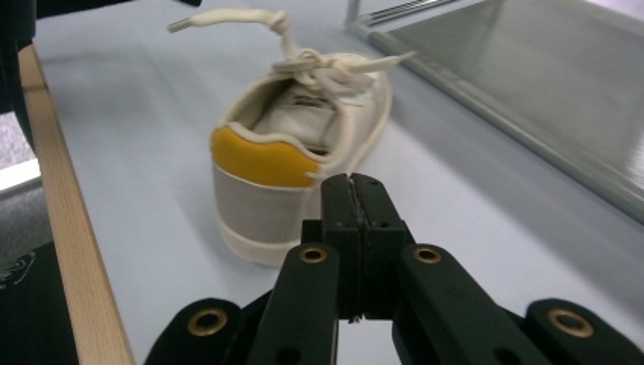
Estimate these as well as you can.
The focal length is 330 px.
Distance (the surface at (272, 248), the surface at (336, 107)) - 3 inches.
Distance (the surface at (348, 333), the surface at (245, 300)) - 2 inches.
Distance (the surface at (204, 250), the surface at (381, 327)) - 4 inches.
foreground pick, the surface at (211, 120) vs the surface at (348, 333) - The surface at (348, 333).
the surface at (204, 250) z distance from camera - 7 inches.
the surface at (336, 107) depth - 6 inches.
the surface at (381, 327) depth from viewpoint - 6 inches.
